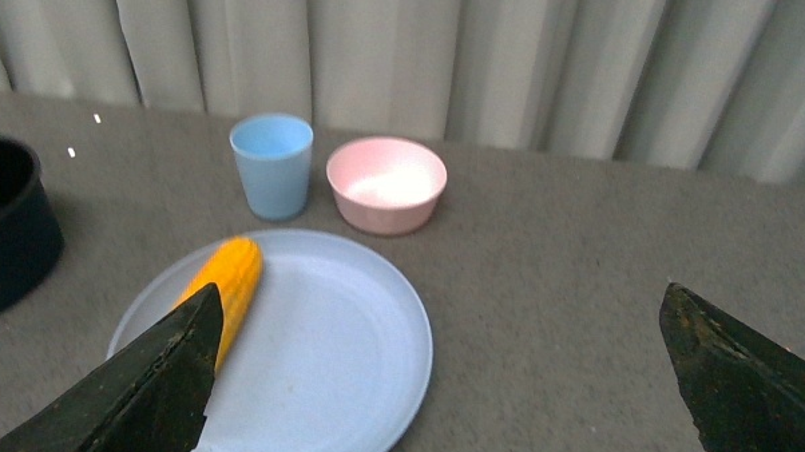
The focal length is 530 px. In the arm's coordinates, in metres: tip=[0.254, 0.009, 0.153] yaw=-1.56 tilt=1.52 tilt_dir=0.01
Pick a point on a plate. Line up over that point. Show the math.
Plate: pixel (322, 381)
Where the gripper would land: below the picture
Offset right in the picture ≈ -0.042 m
Offset up in the picture ≈ 0.168 m
Picture right, in the arm's axes = (cos(yaw), sin(yaw)) = (cos(-1.56), sin(-1.56)) = (0.011, -1.000)
Picture up, in the arm's axes = (-sin(yaw), cos(yaw)) = (1.000, 0.011)
Move = offset right × picture right + offset up × picture up = -0.042 × (0.011, -1.000) + 0.168 × (1.000, 0.011) = (0.168, 0.044) m
Goal = tip + move = (0.254, 0.009) + (0.168, 0.044) = (0.422, 0.053) m
Distance to move = √(0.168² + 0.044²) = 0.174 m
Lined up already (within 0.02 m)? 0.174 ≥ 0.02, so no
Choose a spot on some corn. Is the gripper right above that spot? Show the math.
Corn: pixel (233, 268)
Where the gripper would land: below the picture
Offset right in the picture ≈ -0.117 m
Offset up in the picture ≈ 0.236 m
Picture right, in the arm's axes = (cos(yaw), sin(yaw)) = (cos(-1.56), sin(-1.56)) = (0.011, -1.000)
Picture up, in the arm's axes = (-sin(yaw), cos(yaw)) = (1.000, 0.011)
Move = offset right × picture right + offset up × picture up = -0.117 × (0.011, -1.000) + 0.236 × (1.000, 0.011) = (0.235, 0.120) m
Goal = tip + move = (0.254, 0.009) + (0.235, 0.120) = (0.489, 0.129) m
Distance to move = √(0.235² + 0.120²) = 0.264 m
Lined up (within 0.02 m)? 0.264 ≥ 0.02, so no
